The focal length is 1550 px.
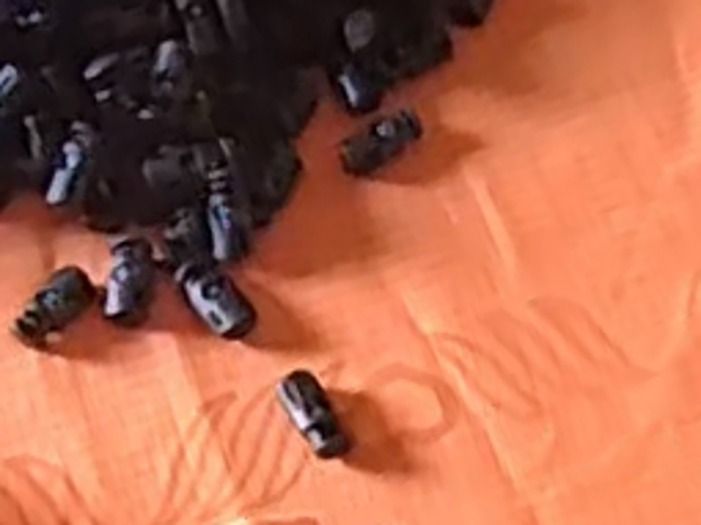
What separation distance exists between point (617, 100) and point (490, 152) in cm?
4.7

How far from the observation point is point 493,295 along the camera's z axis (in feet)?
1.561

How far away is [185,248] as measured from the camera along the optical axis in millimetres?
483

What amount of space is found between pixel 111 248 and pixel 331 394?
0.276 feet

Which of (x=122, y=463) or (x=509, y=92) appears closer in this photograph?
(x=122, y=463)

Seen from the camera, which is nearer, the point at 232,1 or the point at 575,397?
the point at 575,397

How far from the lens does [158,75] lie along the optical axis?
499mm

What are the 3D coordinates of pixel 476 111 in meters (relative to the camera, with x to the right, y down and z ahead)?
(0.042, -0.050, 0.513)

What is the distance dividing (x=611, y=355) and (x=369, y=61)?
130mm

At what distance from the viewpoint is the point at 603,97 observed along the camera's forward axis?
51.2 centimetres

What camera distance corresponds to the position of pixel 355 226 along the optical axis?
1.608ft

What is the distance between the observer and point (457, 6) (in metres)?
0.530

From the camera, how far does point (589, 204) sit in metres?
0.490

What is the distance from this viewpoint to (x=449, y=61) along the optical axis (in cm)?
52.4

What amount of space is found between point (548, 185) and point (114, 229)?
0.137m

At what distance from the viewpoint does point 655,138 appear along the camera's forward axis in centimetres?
50.0

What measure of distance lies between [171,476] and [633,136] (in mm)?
184

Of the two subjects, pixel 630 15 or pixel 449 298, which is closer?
pixel 449 298

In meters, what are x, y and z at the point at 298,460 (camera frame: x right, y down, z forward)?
(-0.015, 0.057, 0.449)

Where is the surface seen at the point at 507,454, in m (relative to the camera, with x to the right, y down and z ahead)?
(0.045, 0.056, 0.446)
